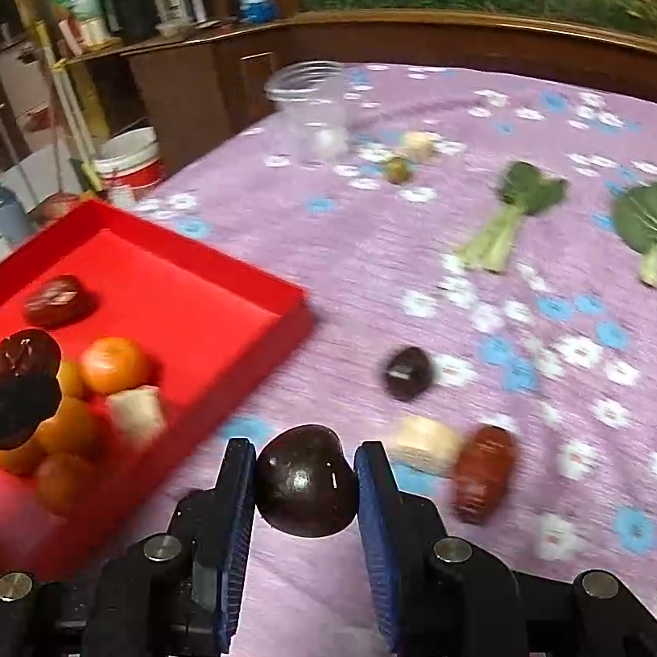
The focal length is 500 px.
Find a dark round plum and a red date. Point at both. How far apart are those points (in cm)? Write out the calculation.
Dark round plum: at (305, 489), depth ≈ 10.9 cm
Red date: at (485, 468), depth ≈ 19.1 cm
Gap across the image ≈ 8.0 cm
Depth gap = 19.1 - 10.9 = 8.2 cm
Straight-line distance = sqrt(gap across the image^2 + depth gap^2) = sqrt(8.0^2 + 8.2^2) = 11.5 cm
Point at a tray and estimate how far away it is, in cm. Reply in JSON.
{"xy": [163, 262], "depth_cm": 36.0}
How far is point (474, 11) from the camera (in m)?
1.047
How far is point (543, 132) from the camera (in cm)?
44.6
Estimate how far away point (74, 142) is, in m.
2.010
